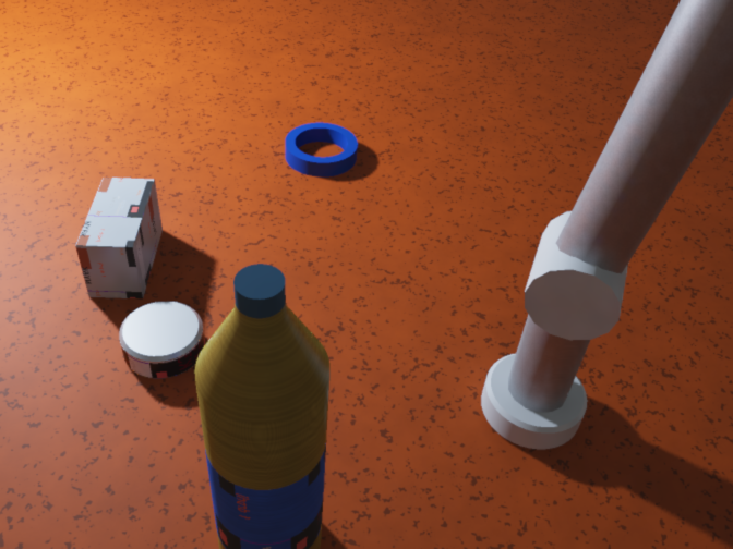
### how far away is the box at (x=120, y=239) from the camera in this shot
around 79.5 cm

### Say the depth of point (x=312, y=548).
around 60.4 cm

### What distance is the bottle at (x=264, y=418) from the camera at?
around 45.0 cm

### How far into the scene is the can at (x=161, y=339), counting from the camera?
around 75.3 cm

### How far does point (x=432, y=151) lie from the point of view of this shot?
around 110.1 cm

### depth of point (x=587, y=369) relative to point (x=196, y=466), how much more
around 12.1 cm

